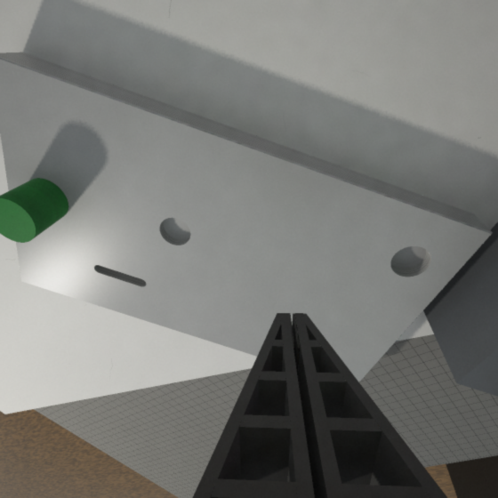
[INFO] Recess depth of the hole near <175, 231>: 0.5cm
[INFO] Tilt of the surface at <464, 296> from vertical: 0°
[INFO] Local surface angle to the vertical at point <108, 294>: 90°
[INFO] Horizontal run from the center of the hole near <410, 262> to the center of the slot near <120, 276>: 15.1cm
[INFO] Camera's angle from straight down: 34°
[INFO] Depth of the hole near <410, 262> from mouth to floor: 0.7cm
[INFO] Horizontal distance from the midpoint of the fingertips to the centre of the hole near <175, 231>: 5.9cm
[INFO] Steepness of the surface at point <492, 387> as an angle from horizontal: 0°
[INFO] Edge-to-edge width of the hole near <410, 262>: 1.7cm
